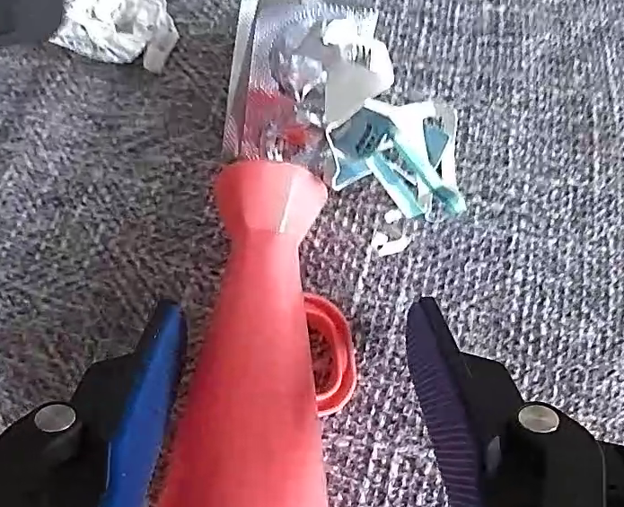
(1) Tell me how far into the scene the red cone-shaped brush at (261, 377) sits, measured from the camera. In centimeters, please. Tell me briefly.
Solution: The red cone-shaped brush at (261, 377) lies at roughly 10.7 cm from the camera.
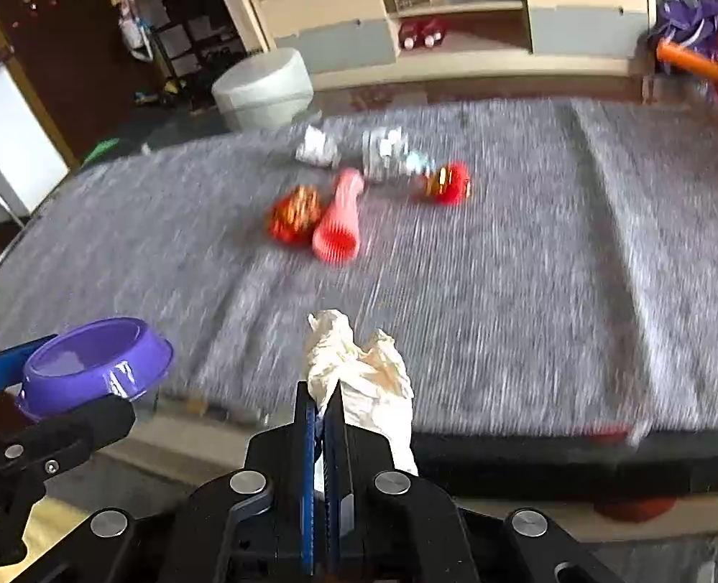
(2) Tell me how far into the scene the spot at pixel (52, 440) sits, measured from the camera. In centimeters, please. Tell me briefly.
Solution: The spot at pixel (52, 440) lies at roughly 11.3 cm from the camera.
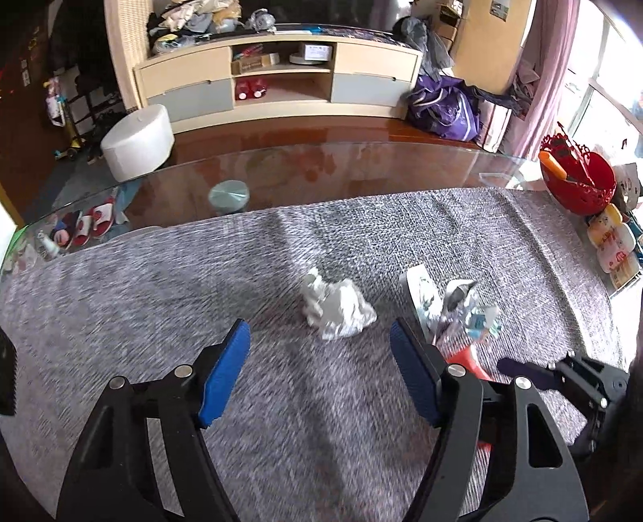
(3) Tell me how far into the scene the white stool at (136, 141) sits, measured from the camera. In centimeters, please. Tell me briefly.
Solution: The white stool at (136, 141) lies at roughly 64.3 cm from the camera.
